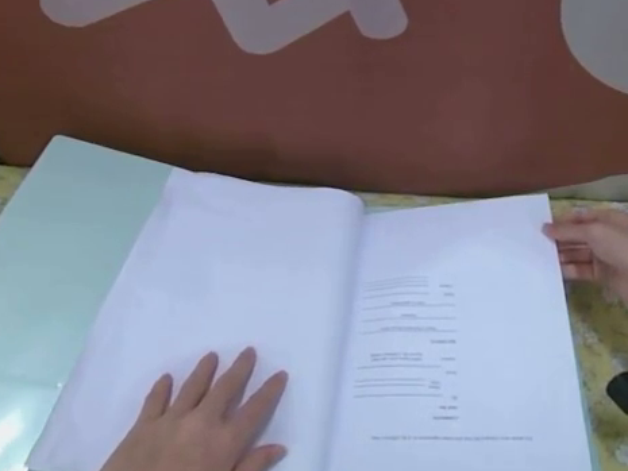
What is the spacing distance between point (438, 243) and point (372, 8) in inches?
9.67

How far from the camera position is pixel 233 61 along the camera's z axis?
55.0 centimetres

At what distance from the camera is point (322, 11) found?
0.502 m

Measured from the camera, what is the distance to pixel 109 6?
52.9 cm

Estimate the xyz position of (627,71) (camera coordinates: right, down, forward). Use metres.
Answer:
(0.281, -0.162, 0.523)

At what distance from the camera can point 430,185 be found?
0.674m

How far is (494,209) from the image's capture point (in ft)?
1.965

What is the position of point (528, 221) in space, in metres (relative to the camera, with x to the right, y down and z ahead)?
(0.199, -0.013, 0.577)

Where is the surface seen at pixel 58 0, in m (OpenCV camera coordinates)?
(-0.203, -0.210, 0.533)

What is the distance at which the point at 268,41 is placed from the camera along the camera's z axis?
52.8 cm

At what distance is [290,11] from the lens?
507 mm

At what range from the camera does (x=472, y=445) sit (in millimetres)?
484

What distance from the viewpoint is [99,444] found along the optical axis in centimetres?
48.4
